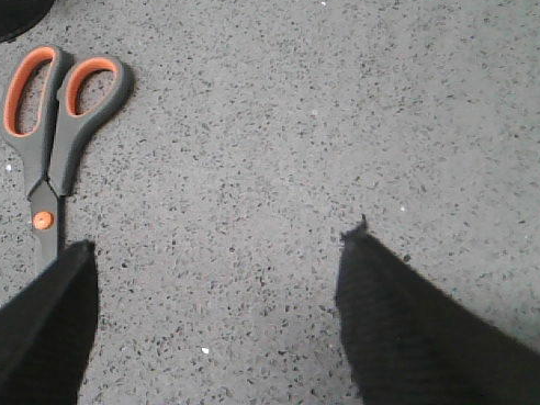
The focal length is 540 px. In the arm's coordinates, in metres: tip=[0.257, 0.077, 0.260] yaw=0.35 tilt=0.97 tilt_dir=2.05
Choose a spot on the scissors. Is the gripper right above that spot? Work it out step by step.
Scissors: pixel (49, 149)
Spot straight below the gripper: (288, 386)
Gap right in the picture ≈ -0.124 m
Gap up in the picture ≈ 0.128 m
Picture right, in the arm's axes = (cos(yaw), sin(yaw)) = (cos(0.35), sin(0.35)) = (0.939, 0.343)
Picture up, in the arm's axes = (-sin(yaw), cos(yaw)) = (-0.343, 0.939)
Move = gap right * picture right + gap up * picture up = -0.124 * (0.939, 0.343) + 0.128 * (-0.343, 0.939) = (-0.160, 0.078) m
Goal = tip + move = (0.257, 0.077) + (-0.160, 0.078) = (0.097, 0.155) m
Distance to move = sqrt((-0.160)^2 + 0.078^2) = 0.178 m
Lined up (within 0.02 m)? 0.178 >= 0.02, so no
